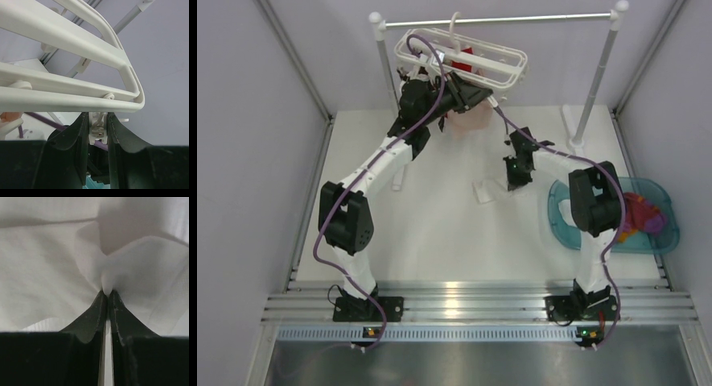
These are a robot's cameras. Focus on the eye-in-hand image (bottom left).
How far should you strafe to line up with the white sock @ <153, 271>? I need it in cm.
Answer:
right by 3.0
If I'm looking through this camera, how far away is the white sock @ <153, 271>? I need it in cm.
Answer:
12.9
